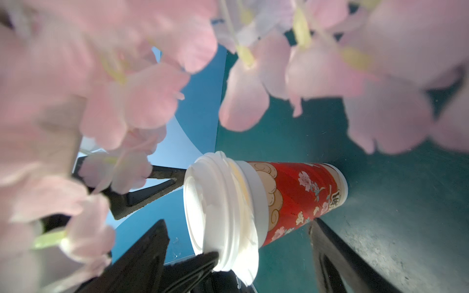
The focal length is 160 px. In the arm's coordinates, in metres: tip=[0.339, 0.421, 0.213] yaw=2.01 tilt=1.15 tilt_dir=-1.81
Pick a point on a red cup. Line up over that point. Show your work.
Red cup: pixel (300, 197)
Spot straight below the gripper: (379, 202)
Offset right in the picture ≈ -0.026 m
Offset up in the picture ≈ 0.009 m
Picture right, in the arm's axes = (cos(yaw), sin(yaw)) = (cos(2.01), sin(2.01)) = (-0.425, 0.905)
Picture up, in the arm's axes = (-sin(yaw), cos(yaw)) = (-0.905, -0.425)
Move = offset right × picture right + offset up × picture up = -0.026 × (-0.425, 0.905) + 0.009 × (-0.905, -0.425) = (0.003, -0.027) m
New position = tip + move = (0.339, 0.421) + (0.003, -0.027) = (0.342, 0.394) m
Length of the move = √(0.003² + (-0.027)²) = 0.027 m
Lined up to begin with (within 0.02 m)? 0.027 ≥ 0.02, so no
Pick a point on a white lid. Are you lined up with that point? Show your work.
White lid: pixel (202, 202)
Spot straight below the gripper: (379, 202)
Offset right in the picture ≈ -0.038 m
Offset up in the picture ≈ 0.011 m
Picture right, in the arm's axes = (cos(yaw), sin(yaw)) = (cos(2.01), sin(2.01)) = (-0.425, 0.905)
Picture up, in the arm's axes = (-sin(yaw), cos(yaw)) = (-0.905, -0.425)
Move = offset right × picture right + offset up × picture up = -0.038 × (-0.425, 0.905) + 0.011 × (-0.905, -0.425) = (0.006, -0.039) m
New position = tip + move = (0.339, 0.421) + (0.006, -0.039) = (0.345, 0.382) m
Length of the move = √(0.006² + (-0.039)²) = 0.039 m
Lined up (within 0.02 m)? 0.039 ≥ 0.02, so no
